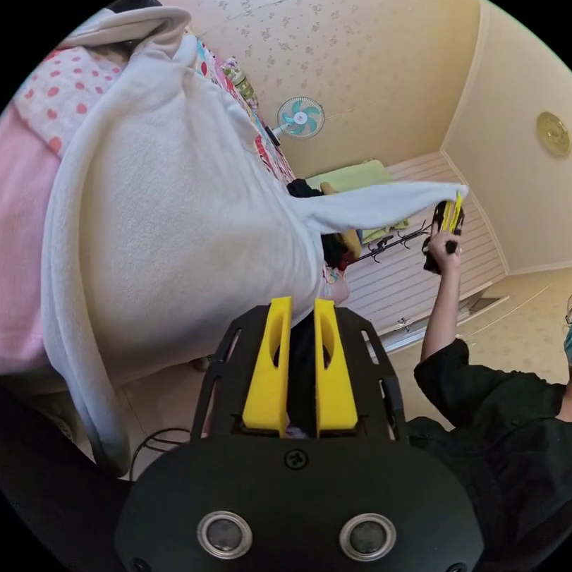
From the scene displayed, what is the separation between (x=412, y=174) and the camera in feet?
9.103

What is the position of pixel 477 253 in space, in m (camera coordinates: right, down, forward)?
(3.171, -0.643, 2.344)

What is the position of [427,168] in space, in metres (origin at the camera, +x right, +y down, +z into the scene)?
(2.436, -2.183, 2.677)

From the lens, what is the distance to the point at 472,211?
2.374 metres

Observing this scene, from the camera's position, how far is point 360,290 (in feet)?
10.003

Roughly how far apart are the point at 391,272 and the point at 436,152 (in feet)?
8.524

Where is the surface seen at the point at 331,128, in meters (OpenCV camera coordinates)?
(0.508, -2.009, 2.048)

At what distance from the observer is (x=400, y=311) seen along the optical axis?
110.63 inches

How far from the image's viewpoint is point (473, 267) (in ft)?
7.778

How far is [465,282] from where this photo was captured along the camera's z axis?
2416 millimetres

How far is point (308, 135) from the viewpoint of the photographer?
1.682 meters

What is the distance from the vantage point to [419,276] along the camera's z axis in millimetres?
2718

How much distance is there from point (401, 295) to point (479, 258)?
1604mm

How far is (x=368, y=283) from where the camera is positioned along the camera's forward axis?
300.6 centimetres
